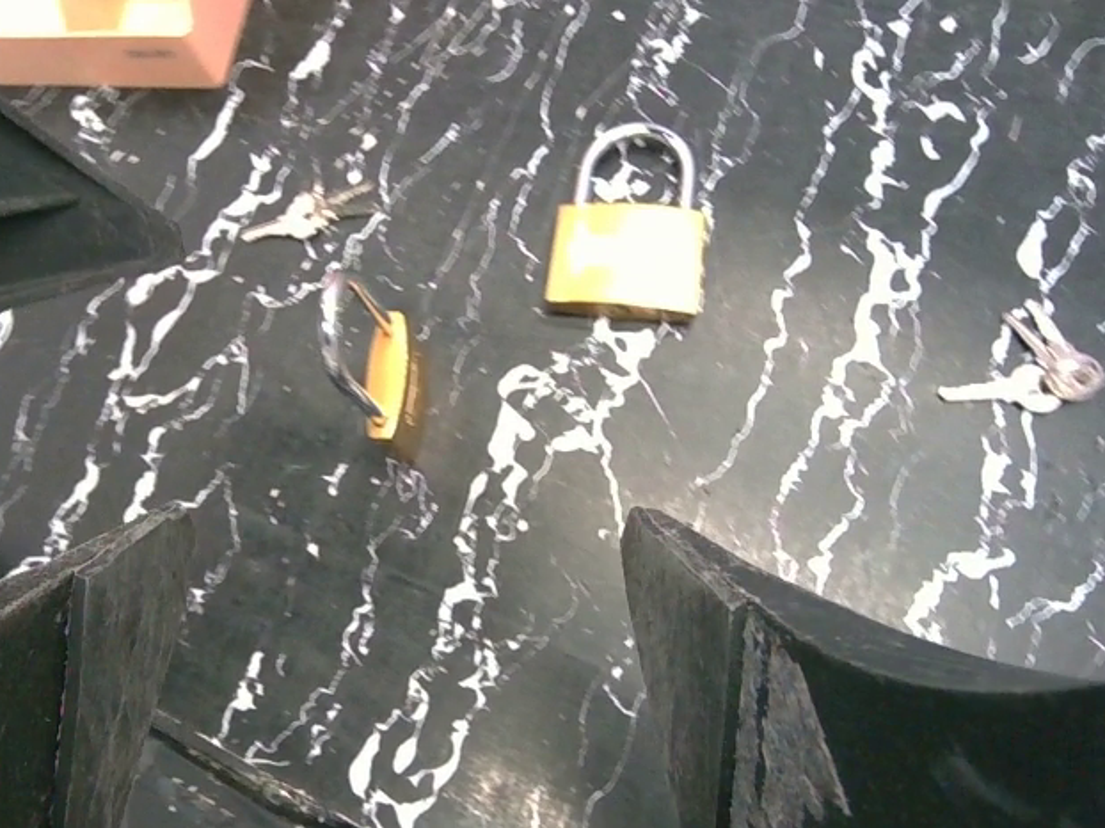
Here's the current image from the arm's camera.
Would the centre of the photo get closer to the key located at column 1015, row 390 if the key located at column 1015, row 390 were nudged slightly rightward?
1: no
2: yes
1
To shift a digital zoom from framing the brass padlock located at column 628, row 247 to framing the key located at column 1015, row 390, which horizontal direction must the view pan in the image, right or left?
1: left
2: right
2
